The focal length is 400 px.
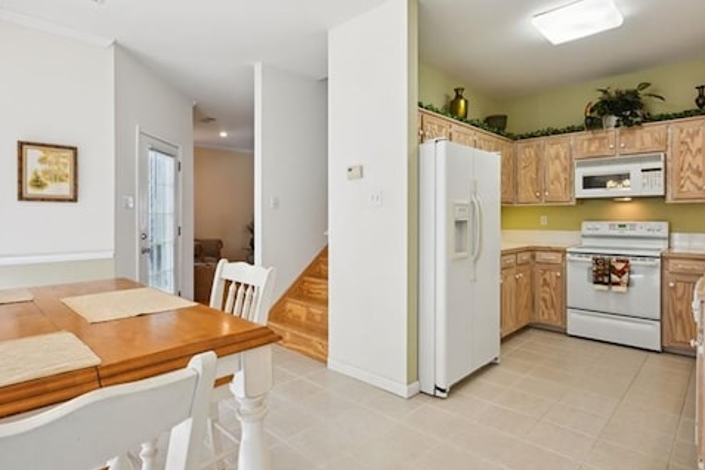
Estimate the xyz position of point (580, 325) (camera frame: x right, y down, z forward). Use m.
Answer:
(2.24, 0.89, 4.04)

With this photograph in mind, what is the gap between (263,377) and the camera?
1243mm

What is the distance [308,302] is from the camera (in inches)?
162

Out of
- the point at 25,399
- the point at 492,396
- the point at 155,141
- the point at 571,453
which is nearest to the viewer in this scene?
the point at 25,399

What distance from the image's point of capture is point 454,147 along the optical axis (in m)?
2.84

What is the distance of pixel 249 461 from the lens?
120 centimetres

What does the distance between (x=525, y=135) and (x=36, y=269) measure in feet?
16.2

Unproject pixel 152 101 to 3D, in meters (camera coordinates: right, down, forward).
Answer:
(-2.13, -1.43, 4.22)

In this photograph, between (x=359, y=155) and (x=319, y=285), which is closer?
(x=359, y=155)

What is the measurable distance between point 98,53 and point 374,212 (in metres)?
2.73

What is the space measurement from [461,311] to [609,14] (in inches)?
95.0

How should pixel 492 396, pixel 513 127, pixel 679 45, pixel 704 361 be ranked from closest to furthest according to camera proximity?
1. pixel 704 361
2. pixel 492 396
3. pixel 679 45
4. pixel 513 127

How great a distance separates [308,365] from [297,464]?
1346mm

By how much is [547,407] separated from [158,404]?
271 cm

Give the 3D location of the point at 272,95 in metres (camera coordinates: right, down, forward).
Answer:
(-0.83, -1.45, 4.09)

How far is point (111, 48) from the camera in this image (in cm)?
340

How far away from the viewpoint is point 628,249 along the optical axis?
13.1 feet

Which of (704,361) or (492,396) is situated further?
(492,396)

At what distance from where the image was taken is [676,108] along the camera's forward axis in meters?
3.98

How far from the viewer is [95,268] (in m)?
3.37

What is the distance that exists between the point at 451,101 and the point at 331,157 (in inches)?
60.5

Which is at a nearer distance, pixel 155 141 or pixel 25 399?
pixel 25 399

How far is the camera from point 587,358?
139 inches
